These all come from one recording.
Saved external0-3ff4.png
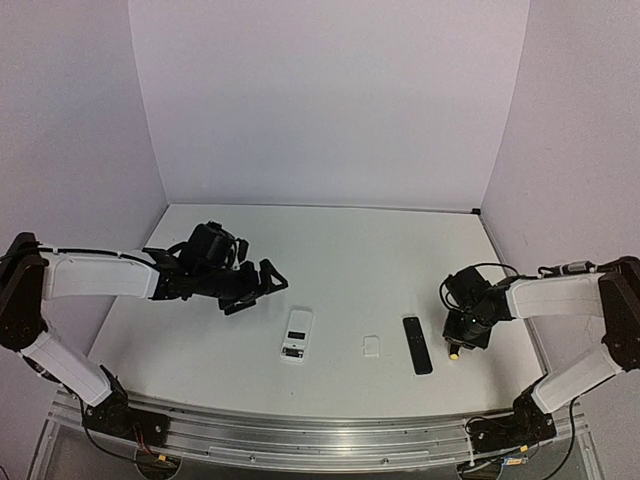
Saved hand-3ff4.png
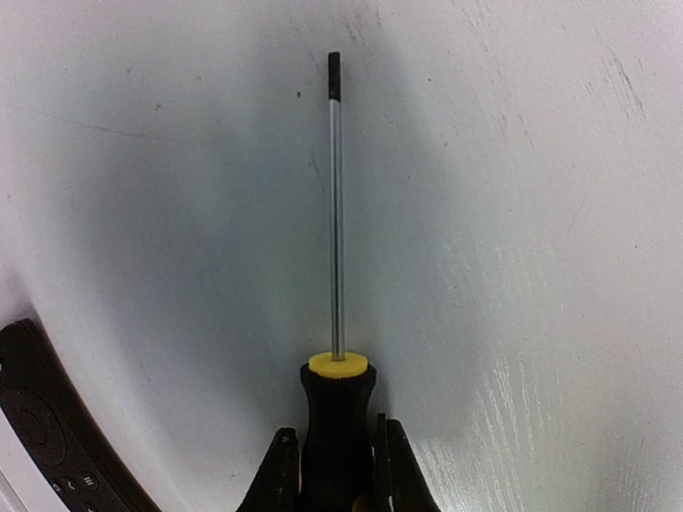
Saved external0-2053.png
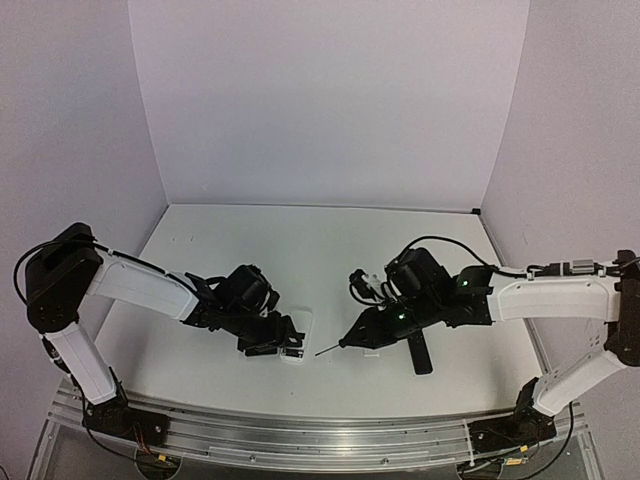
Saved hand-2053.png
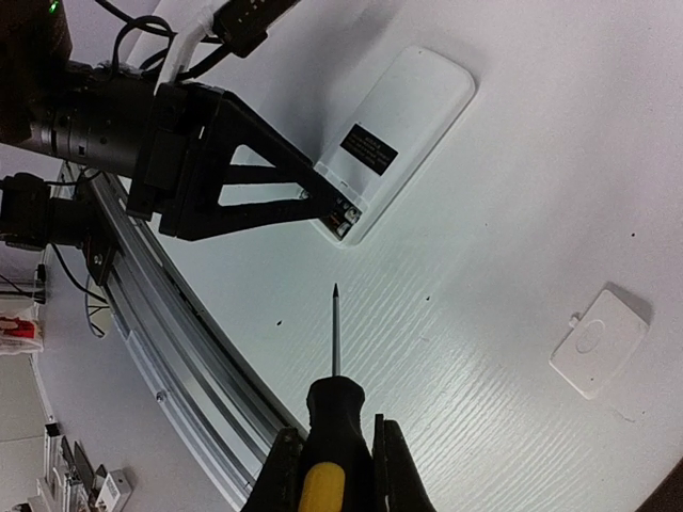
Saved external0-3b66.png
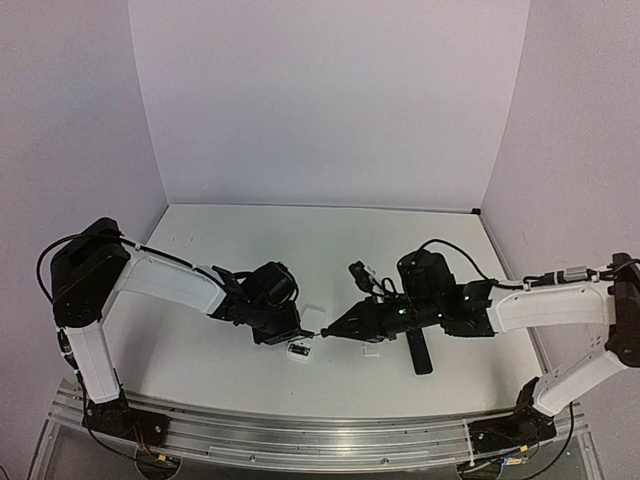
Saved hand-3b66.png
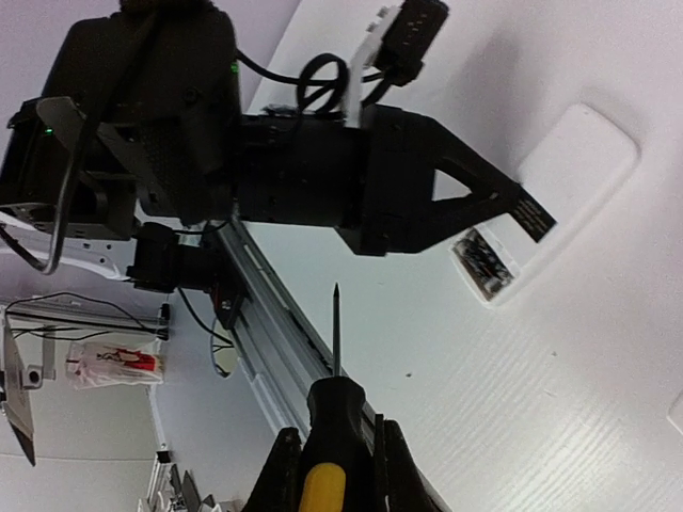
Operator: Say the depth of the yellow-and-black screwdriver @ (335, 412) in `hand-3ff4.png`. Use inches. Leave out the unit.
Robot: 3.3
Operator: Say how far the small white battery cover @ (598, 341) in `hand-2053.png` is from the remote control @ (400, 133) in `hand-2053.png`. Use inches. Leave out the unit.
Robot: 6.2
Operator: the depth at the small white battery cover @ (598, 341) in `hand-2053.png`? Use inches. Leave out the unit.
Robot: 5.9
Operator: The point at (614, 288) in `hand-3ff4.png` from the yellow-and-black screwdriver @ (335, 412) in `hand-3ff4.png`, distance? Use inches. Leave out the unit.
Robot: 3.5
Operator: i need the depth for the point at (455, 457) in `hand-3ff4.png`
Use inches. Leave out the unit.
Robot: 3.8
